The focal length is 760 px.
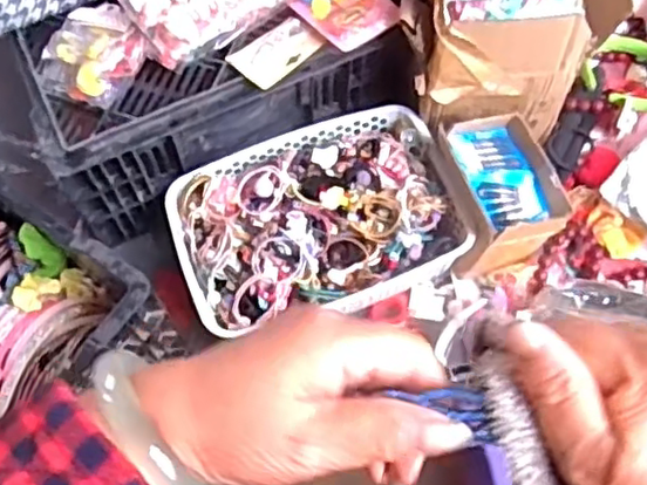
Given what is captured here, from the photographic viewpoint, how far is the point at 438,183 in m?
0.817

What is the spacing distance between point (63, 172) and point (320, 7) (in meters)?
0.310

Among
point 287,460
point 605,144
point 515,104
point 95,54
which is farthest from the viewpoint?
point 605,144

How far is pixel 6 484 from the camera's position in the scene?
0.266m

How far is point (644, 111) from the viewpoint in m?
0.900

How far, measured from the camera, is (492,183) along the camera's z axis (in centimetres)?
78.8

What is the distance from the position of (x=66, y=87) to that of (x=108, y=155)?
0.082 meters

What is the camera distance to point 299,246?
29.91 inches

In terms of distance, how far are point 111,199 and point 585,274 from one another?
523 mm

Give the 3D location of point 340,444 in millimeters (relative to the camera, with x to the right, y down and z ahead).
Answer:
(6, 73, 276)

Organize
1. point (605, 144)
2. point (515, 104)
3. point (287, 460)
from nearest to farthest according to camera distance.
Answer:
point (287, 460) → point (515, 104) → point (605, 144)

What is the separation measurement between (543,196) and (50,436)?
0.635 m

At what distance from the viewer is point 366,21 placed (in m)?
0.745

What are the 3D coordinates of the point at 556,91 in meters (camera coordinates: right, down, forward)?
(0.239, -0.155, 0.786)

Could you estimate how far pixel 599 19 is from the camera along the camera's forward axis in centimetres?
71.0

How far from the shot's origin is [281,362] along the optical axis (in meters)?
0.284

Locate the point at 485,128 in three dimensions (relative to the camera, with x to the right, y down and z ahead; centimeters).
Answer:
(17.6, -12.4, 82.8)

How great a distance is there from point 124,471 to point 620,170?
710 mm

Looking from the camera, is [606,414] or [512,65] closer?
[606,414]

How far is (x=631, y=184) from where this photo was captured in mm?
833

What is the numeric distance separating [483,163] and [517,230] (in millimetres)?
89

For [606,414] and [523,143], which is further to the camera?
[523,143]

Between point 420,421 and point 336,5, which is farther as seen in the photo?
point 336,5
